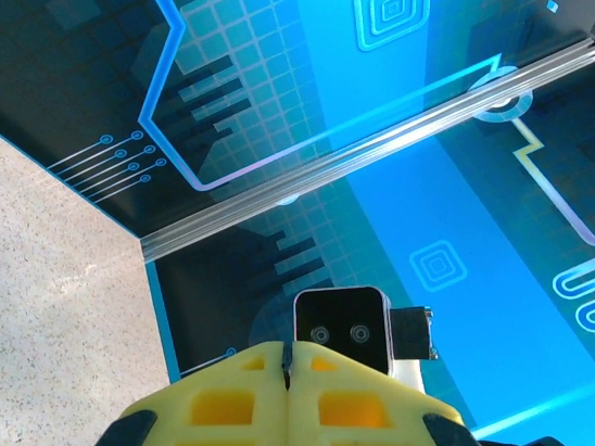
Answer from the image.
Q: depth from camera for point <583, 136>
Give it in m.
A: Along the camera's viewing axis, point <583, 136> is 0.747 m out.
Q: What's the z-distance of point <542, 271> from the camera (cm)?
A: Point <542, 271> lies at roughly 67.6 cm from the camera.
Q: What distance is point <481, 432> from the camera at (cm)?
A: The distance between the lens and point <481, 432> is 61.0 cm.
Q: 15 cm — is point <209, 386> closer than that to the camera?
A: Yep.
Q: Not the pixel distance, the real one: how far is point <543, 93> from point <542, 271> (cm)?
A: The actual distance between point <543, 93> and point <542, 271> is close to 34.9 cm.
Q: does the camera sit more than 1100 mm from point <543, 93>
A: Nope.
